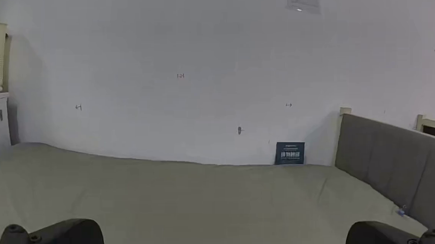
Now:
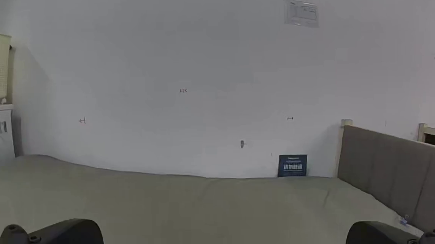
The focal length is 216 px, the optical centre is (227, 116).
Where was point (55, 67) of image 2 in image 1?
[51, 54]
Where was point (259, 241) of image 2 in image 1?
[256, 228]
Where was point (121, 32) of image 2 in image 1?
[117, 18]
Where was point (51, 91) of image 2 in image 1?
[47, 78]
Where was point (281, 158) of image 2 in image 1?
[279, 145]
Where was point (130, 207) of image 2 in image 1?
[127, 194]
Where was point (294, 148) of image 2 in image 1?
[291, 136]
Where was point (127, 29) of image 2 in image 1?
[124, 14]
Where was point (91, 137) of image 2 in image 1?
[88, 124]
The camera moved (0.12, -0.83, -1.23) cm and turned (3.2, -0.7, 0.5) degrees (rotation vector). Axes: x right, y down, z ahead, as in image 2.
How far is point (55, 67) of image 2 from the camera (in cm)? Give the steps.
Match in image 1: (51, 54)
Lens distortion: too large to triangulate
Depth by eye ≈ 109.5 cm
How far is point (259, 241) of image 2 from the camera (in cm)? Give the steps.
Match in image 1: (256, 228)
Lens distortion: too large to triangulate
Depth by eye ≈ 58.4 cm
